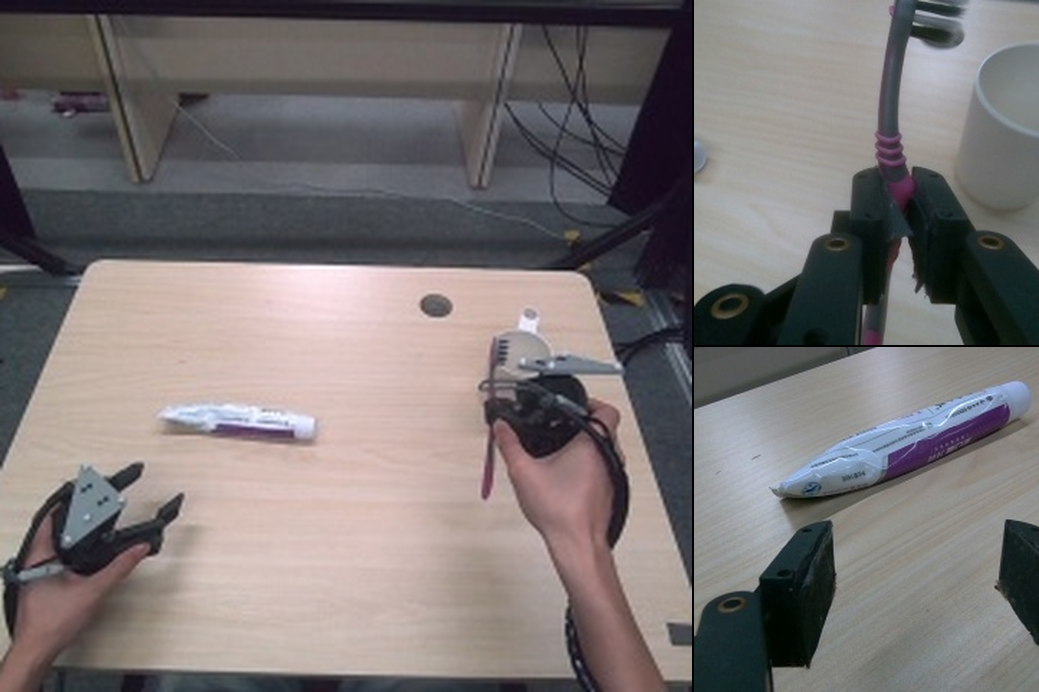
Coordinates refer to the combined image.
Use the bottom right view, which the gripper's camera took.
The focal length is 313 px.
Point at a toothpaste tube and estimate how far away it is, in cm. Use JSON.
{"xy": [912, 439], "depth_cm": 20.6}
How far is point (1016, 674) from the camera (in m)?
0.113
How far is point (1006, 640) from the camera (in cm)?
12.2
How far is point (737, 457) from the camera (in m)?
0.270
